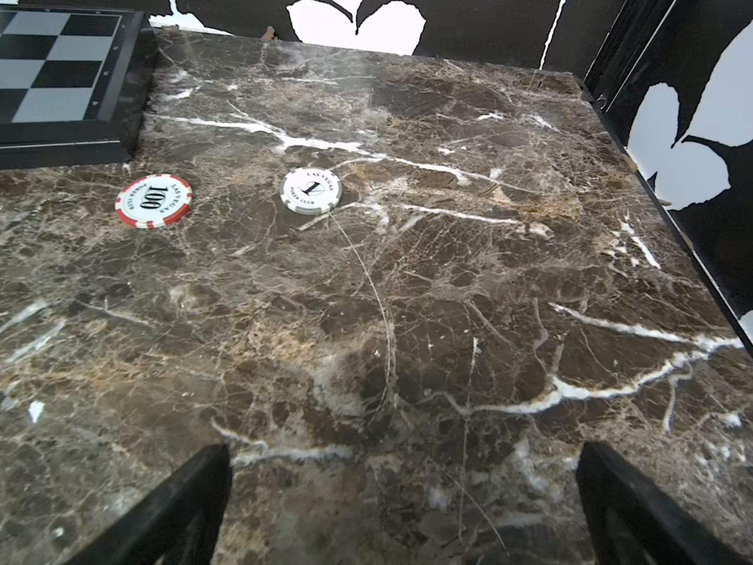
Ignoring left-right and up-down, how far ahead of the fingers along the tool axis is the chessboard @ [13, 76]?
Answer:
17.5 centimetres
how far is the chessboard @ [13, 76] off the gripper line vertically in the hand cam
Answer:
8.7 centimetres up
For alignment with the chessboard @ [13, 76], what lateral step should the arm take?
Answer:
23.9 centimetres to the left
